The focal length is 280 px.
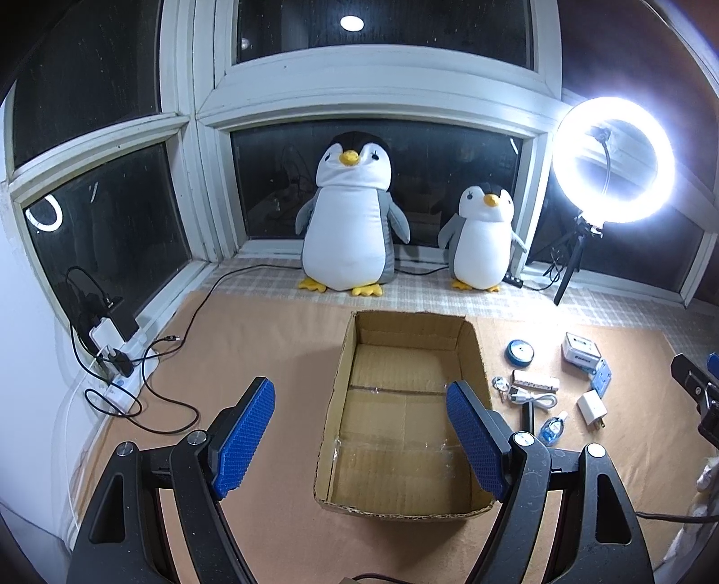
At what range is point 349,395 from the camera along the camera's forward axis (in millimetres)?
345

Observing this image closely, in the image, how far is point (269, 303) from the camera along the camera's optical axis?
49.5 cm

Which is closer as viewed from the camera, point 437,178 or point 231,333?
point 231,333

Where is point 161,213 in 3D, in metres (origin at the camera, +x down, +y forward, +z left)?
(-0.201, 0.462, 0.433)

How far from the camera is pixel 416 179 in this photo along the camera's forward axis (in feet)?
1.725

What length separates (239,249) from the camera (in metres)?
0.652

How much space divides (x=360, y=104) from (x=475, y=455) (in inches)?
20.40

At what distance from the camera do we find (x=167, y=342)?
0.409m

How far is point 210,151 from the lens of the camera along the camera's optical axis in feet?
1.553

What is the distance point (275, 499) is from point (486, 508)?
21.5 centimetres

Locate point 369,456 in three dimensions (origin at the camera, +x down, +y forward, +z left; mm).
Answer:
(168, 277, -9)

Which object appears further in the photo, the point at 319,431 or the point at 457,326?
the point at 457,326

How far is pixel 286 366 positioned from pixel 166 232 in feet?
1.388

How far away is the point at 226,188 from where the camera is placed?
1.787 feet

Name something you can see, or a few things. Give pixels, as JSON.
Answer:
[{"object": "cables", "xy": [148, 387]}]

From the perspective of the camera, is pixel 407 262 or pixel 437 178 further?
pixel 407 262

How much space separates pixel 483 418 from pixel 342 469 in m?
0.240

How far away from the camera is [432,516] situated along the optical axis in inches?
6.85
